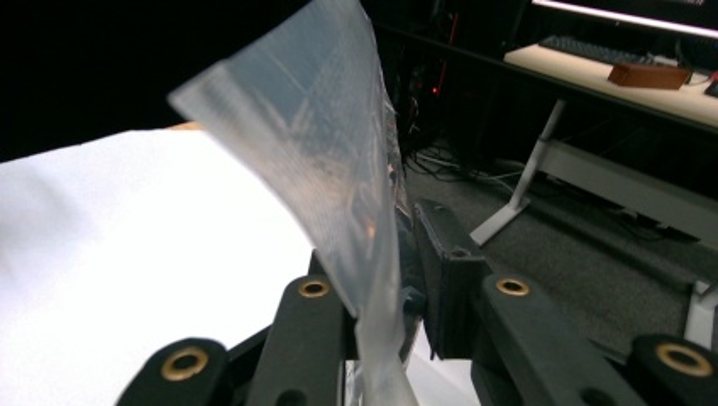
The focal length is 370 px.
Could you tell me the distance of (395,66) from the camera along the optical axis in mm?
1619

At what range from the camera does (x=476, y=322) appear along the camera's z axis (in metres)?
0.074

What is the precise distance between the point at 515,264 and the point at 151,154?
1342 mm

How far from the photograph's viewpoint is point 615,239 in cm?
168.8

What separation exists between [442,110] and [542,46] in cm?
89.8

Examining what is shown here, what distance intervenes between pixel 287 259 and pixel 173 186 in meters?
0.217

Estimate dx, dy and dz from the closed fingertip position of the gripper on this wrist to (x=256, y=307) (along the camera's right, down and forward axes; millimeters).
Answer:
(-115, 102, 270)

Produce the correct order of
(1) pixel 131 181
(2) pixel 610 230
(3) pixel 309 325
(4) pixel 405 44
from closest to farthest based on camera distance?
(3) pixel 309 325 → (1) pixel 131 181 → (4) pixel 405 44 → (2) pixel 610 230

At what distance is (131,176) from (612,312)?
1.552m

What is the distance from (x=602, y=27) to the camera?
1329mm

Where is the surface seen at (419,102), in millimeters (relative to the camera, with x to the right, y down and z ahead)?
(330, -547, 2002)

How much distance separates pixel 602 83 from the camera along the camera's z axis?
957mm

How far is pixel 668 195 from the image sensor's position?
134.1 centimetres

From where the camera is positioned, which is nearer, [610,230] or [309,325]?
[309,325]

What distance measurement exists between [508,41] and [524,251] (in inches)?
32.88

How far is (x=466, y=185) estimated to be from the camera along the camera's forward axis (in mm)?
1913

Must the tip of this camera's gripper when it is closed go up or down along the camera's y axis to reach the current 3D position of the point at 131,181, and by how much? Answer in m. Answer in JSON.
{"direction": "up", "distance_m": 0.036}

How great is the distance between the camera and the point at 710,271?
158.8 cm

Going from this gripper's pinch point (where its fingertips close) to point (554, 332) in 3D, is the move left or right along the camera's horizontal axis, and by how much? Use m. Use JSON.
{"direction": "right", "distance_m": 0.022}

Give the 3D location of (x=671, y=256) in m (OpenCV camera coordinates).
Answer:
(1.399, 0.240, 1.633)

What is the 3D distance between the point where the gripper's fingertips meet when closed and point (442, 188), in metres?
1.793

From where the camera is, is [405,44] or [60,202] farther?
[405,44]

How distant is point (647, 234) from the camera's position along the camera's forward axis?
170.4cm

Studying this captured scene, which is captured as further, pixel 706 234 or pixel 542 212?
pixel 542 212

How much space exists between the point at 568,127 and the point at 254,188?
1577 millimetres

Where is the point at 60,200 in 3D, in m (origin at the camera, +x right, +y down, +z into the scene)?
(-0.384, -0.003, 0.470)

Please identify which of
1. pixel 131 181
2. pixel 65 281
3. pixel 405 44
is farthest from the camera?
pixel 405 44
